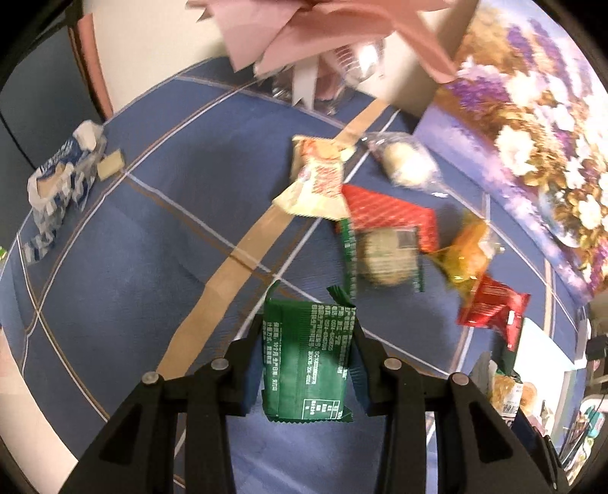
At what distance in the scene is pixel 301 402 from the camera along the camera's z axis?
0.094 meters

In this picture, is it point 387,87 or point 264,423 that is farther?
point 387,87

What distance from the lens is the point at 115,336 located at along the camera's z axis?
150 mm

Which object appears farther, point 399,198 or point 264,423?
point 399,198

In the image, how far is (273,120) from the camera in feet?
0.894

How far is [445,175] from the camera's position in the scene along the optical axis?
0.279 meters

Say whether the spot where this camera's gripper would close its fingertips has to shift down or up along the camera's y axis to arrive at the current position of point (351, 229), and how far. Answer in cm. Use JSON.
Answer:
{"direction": "up", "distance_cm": 6.1}

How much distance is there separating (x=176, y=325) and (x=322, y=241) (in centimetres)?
14.7

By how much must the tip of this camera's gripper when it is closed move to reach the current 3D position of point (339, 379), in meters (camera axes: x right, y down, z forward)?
(0.017, 0.020, -0.034)

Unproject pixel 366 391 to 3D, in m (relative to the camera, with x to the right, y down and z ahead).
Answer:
(0.022, 0.044, 0.068)

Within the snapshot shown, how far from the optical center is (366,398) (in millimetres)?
66

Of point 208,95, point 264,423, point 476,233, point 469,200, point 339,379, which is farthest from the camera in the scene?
point 208,95

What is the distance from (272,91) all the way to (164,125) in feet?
0.580

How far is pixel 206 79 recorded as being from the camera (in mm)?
316

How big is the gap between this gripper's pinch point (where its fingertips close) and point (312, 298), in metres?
0.060

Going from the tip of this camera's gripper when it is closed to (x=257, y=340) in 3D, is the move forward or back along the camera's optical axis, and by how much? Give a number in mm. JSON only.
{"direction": "back", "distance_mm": 36}

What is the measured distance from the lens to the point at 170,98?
284 mm

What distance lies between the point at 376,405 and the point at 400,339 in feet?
0.454

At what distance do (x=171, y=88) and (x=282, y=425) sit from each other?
21.00 inches

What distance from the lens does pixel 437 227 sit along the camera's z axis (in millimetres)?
238

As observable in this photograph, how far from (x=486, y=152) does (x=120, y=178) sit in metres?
0.511

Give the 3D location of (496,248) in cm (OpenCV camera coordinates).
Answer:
(20.7, -1.3, 18.7)

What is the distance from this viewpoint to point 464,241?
0.188 metres

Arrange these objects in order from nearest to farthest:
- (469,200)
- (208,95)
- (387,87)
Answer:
1. (469,200)
2. (208,95)
3. (387,87)

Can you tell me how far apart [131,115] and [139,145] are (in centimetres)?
12.2

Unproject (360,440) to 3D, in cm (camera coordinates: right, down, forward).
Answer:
(4.7, 14.8, 14.7)

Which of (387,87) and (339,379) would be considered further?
(387,87)
